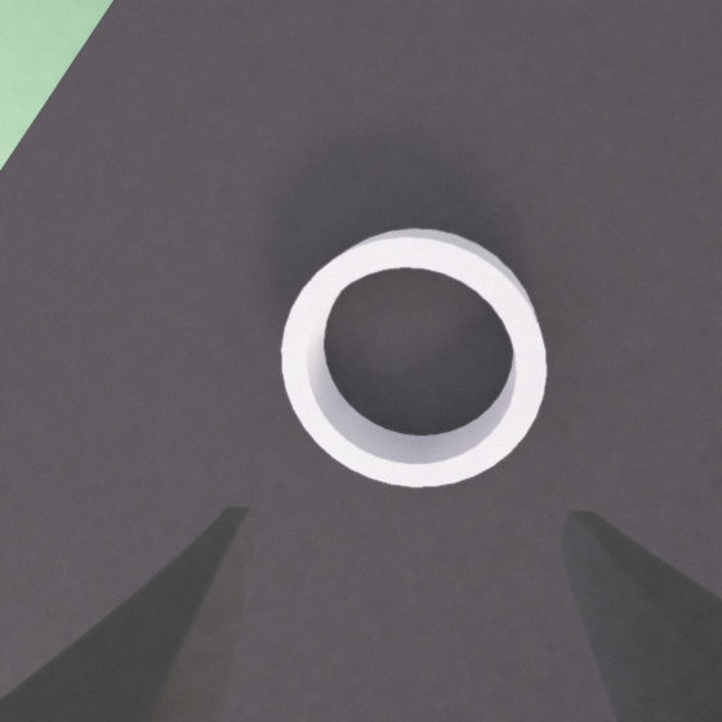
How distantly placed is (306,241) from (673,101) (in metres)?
0.133

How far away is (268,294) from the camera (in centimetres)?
23.3

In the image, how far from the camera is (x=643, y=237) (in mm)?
197

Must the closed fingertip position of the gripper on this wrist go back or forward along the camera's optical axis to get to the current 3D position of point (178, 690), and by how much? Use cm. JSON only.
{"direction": "back", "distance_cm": 4.9}

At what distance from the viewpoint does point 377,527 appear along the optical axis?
0.855 ft

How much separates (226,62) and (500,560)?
0.754ft

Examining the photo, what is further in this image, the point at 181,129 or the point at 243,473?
the point at 243,473

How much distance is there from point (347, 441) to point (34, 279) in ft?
0.520

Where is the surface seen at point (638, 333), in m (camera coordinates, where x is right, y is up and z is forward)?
(0.101, 0.010, 0.208)

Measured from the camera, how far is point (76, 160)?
230mm

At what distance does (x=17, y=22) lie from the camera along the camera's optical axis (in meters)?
0.961

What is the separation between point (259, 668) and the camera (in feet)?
1.008

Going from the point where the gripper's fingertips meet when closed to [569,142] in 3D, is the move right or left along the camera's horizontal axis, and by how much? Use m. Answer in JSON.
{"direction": "right", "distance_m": 0.060}

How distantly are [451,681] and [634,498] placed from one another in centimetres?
13.3

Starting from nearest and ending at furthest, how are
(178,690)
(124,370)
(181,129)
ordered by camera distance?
1. (178,690)
2. (181,129)
3. (124,370)

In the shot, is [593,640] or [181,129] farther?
[181,129]

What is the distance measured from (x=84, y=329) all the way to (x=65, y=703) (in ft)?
0.721

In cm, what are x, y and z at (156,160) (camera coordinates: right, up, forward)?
(-8.0, 7.8, 22.3)

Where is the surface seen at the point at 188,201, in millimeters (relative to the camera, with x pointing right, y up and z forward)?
(-68, 63, 227)

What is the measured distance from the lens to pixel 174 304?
0.798 ft

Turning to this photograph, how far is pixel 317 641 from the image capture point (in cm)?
29.2

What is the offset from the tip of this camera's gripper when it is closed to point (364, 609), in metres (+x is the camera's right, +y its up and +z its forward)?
(-0.008, -0.085, 0.157)

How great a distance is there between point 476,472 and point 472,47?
0.485ft

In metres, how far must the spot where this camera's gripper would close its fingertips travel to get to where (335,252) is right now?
0.128

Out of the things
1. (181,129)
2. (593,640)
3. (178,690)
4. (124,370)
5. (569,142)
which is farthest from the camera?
(124,370)

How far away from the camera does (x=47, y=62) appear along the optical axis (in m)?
0.973

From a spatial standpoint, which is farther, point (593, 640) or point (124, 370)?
point (124, 370)
